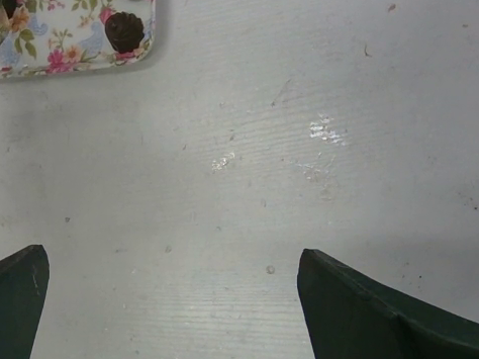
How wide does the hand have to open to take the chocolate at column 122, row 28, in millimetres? 28 millimetres.
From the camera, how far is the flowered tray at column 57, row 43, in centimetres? 35.8 centimetres.
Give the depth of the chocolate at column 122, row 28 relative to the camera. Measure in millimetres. 320 millimetres.
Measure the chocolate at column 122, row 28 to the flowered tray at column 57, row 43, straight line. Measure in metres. 0.071 metres.
